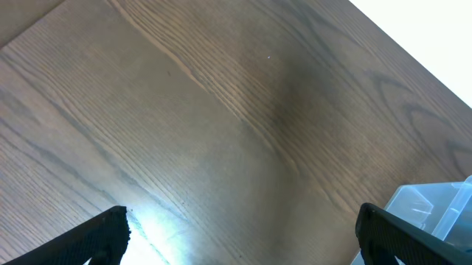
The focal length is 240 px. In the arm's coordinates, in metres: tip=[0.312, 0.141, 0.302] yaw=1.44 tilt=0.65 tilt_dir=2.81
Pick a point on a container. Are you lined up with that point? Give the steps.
Container: pixel (433, 205)
Where the gripper would land if it went straight down: (207, 185)
Gap right in the image ≈ 0.338 m
Gap up in the image ≈ -0.026 m
Image right, in the arm's axes = (cos(yaw), sin(yaw)) = (cos(1.44), sin(1.44)) = (0.130, 0.991)
Image up, in the arm's axes = (-sin(yaw), cos(yaw)) = (-0.991, 0.130)
Move = gap right · image right + gap up · image up = 0.338 · (0.130, 0.991) + (-0.026) · (-0.991, 0.130) = (0.070, 0.332) m
New position = tip + move = (0.312, 0.141) + (0.070, 0.332) = (0.382, 0.473) m
Distance to move = √(0.070² + 0.332²) = 0.339 m
Lined up (within 0.02 m)? 0.339 ≥ 0.02, so no
